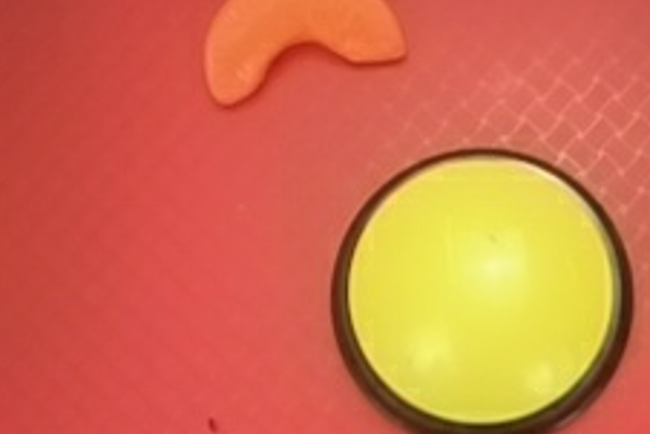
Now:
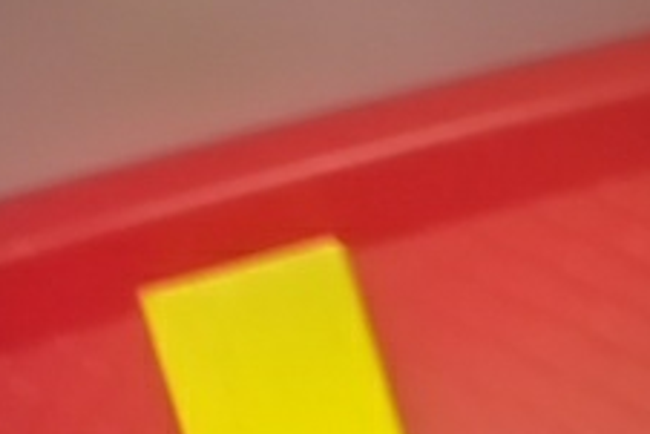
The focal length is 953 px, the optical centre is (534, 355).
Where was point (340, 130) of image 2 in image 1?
out of view
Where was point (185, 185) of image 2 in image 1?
out of view
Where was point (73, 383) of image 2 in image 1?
out of view
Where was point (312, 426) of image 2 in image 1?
out of view
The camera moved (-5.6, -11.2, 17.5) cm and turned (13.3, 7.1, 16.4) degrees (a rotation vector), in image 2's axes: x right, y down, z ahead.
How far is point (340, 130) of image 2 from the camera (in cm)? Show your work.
Same point in image 1: out of view, so can't triangulate
Depth by eye ≈ 15.8 cm
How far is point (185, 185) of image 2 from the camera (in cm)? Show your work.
Same point in image 1: out of view, so can't triangulate
Depth by eye ≈ 15.2 cm
